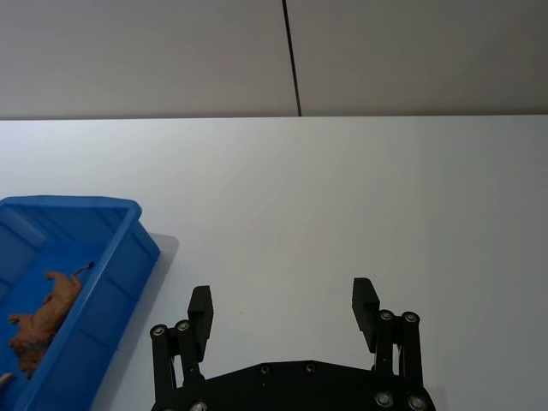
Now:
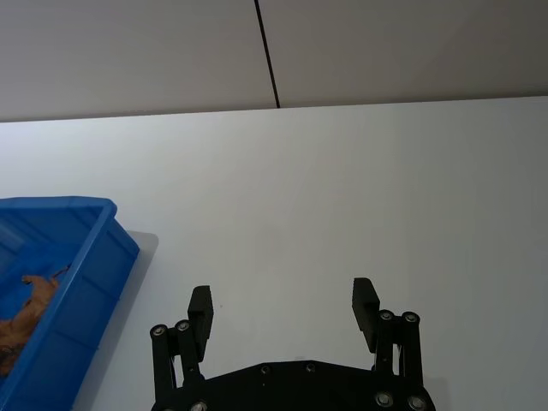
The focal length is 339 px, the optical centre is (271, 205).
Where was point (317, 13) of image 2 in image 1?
[346, 24]
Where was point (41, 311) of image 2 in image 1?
[62, 308]
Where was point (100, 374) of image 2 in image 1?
[119, 375]
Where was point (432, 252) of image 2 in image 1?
[456, 268]
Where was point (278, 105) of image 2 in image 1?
[300, 114]
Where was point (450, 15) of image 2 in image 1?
[481, 31]
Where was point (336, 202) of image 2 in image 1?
[359, 213]
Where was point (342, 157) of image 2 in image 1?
[364, 169]
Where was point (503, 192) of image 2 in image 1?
[529, 210]
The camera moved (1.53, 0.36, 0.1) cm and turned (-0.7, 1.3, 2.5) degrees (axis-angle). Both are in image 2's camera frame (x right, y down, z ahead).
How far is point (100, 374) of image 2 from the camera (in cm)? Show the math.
Match in image 1: (119, 375)
Lens distortion: small
With the camera's turn undone = (119, 375) rotated by (0.7, -1.3, -2.5) degrees = (118, 378)
Disparity in x = 118 - 100 = 18 px
Pixels from centre = 118 - 271 = -153 px
Depth = (focal length × move right - pixels from centre × move ahead) / disparity = (339 × 1.53 - (-153) × 0.1) / 18 = (518.67 - (-15.3)) / 18 = 533.97 / 18 = 29.7 cm
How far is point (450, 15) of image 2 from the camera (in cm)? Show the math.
Match in image 1: (481, 31)
Lens distortion: small
With the camera's turn undone = (481, 31) rotated by (0.7, -1.3, -2.5) degrees = (464, 19)
Disparity in x = 464 - 450 = 14 px
Pixels from centre = 464 - 271 = 193 px
Depth = (focal length × move right - pixels from centre × move ahead) / disparity = (339 × 1.53 - 193 × 0.1) / 14 = (518.67 - 19.3) / 14 = 499.37 / 14 = 35.7 cm
